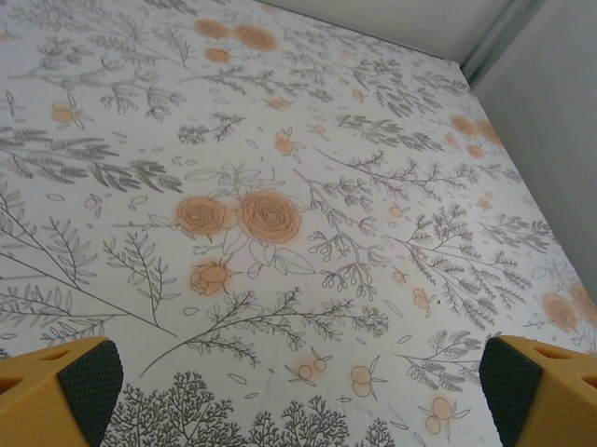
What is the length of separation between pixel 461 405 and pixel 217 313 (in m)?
0.140

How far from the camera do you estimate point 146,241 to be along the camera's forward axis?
0.625 ft

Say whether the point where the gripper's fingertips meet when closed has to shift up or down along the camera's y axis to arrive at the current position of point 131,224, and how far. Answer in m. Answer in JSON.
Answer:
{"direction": "up", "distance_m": 0.033}

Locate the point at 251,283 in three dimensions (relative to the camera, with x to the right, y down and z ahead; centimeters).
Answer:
(-2.6, 3.3, 19.7)

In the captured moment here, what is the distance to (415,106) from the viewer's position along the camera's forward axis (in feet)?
1.205

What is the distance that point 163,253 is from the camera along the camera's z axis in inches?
7.47

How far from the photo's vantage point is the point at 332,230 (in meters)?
0.237

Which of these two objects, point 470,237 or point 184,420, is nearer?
point 184,420

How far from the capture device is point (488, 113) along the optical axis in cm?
52.3

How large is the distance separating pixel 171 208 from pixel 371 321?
0.428ft

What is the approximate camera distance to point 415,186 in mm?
293

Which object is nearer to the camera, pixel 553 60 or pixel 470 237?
pixel 470 237

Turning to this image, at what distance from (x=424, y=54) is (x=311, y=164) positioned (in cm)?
28.8

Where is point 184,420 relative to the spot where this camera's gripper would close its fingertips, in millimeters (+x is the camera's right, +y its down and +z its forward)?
(-48, 48, 58)

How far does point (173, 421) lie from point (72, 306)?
0.220 feet

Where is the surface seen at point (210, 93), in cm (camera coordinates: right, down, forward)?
(-6.7, -9.7, 27.3)

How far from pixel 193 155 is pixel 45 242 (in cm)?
9.7

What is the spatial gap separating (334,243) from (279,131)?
0.325 feet

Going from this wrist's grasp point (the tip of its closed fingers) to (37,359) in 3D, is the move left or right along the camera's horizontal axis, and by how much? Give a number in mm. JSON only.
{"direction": "left", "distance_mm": 56}

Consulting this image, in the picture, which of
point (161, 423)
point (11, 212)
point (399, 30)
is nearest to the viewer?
point (161, 423)

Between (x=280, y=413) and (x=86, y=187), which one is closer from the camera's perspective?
(x=280, y=413)

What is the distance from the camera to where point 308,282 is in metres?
0.209

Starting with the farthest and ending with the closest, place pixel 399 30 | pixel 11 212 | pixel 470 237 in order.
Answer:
pixel 399 30 > pixel 470 237 > pixel 11 212

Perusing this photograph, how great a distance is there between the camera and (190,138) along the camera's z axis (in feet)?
0.792

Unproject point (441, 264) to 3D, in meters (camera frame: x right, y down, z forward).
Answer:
(0.098, 0.029, 0.253)

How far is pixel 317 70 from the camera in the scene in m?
0.343

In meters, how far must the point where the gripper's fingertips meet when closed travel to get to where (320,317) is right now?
0.108
